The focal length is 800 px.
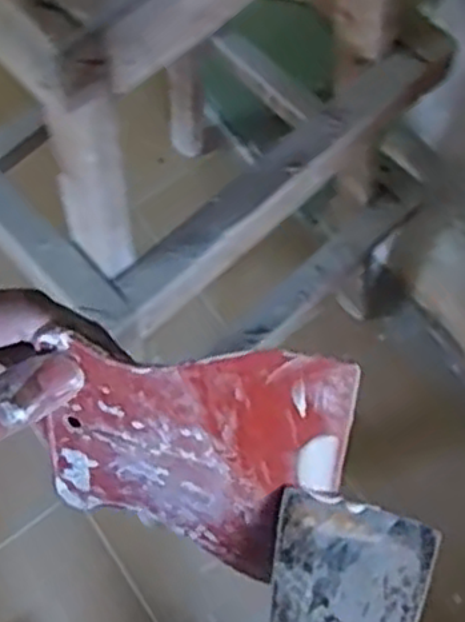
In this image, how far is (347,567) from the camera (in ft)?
0.95

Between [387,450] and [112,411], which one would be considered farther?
[387,450]

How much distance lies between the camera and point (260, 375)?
0.834 feet

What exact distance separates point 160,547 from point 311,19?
1131 mm

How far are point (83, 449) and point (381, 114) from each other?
1.907 ft

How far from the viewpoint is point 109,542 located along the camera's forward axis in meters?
1.41

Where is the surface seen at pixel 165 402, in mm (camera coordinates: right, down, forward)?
(-23, 30, 276)

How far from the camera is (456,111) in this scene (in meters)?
1.03

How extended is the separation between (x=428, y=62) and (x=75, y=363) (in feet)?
2.07

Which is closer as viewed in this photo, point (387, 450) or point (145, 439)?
point (145, 439)

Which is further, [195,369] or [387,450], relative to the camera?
[387,450]

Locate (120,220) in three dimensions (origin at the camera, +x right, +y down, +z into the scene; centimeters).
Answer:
(-9.3, -7.4, 65.2)

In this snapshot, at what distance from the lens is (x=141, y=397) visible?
0.28 metres

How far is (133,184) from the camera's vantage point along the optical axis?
164.5cm

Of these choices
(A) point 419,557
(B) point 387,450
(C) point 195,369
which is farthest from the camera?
(B) point 387,450

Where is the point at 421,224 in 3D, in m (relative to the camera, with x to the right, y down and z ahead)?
(0.287, -0.136, 1.268)

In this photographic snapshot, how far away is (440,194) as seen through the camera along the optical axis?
1.17m

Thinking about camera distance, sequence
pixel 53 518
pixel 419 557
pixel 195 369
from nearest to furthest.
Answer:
pixel 195 369
pixel 419 557
pixel 53 518

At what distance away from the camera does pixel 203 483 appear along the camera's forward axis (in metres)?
0.30

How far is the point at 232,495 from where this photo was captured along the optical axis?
0.30 meters

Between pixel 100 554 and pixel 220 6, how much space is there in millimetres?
1122

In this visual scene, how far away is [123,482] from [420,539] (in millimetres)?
105

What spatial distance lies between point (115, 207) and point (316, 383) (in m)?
0.41
